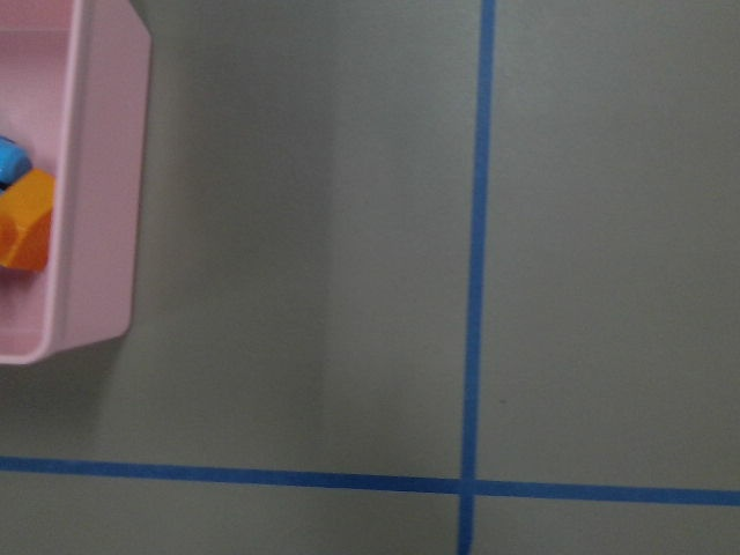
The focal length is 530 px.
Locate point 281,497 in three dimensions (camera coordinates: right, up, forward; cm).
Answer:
(-6.0, -14.9, 35.9)

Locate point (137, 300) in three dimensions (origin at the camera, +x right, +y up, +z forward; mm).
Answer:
(-163, -17, 371)

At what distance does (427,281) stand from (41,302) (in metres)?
0.267

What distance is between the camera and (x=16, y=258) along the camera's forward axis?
33.7 cm

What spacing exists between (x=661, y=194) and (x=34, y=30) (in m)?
0.459

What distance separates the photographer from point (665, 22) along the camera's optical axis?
37.1cm

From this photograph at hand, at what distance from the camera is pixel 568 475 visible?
13.95 inches

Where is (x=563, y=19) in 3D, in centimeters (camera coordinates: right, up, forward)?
(13.5, 18.0, 37.4)

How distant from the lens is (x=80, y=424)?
36.7 centimetres

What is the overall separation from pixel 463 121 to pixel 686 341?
0.211 meters

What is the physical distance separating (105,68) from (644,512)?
43.4 centimetres

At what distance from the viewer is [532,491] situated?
0.354 metres

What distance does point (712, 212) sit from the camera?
0.362 metres

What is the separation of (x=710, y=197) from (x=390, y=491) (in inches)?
11.60

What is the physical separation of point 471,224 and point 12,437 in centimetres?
34.9

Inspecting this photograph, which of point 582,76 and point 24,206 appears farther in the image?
point 582,76

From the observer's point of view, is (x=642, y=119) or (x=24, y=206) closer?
(x=24, y=206)

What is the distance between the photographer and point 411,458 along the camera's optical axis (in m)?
0.358

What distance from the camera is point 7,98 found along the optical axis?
1.253ft

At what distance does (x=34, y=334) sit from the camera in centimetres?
36.8
